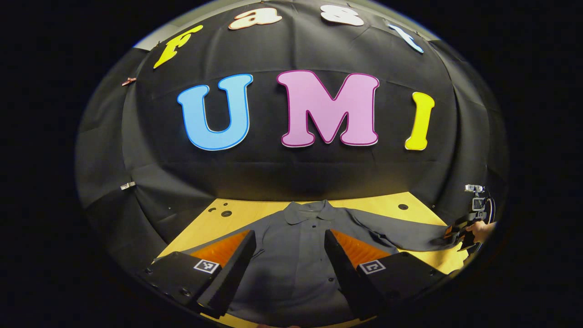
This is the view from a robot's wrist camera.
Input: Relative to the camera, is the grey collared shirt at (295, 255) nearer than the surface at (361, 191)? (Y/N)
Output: Y
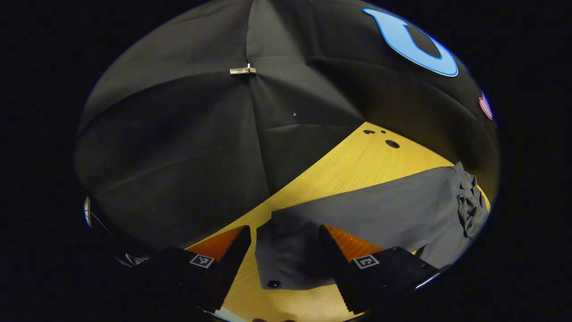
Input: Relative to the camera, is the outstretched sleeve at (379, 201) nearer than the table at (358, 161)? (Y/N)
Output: Y
